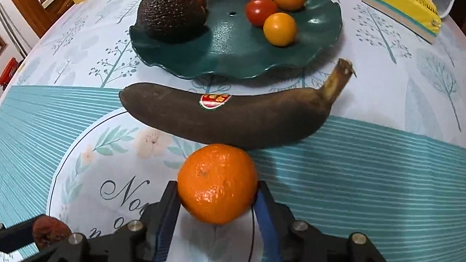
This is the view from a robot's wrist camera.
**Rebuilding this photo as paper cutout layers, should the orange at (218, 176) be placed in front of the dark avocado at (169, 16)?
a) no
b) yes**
b

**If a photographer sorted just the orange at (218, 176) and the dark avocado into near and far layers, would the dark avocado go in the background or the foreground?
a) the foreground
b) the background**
b

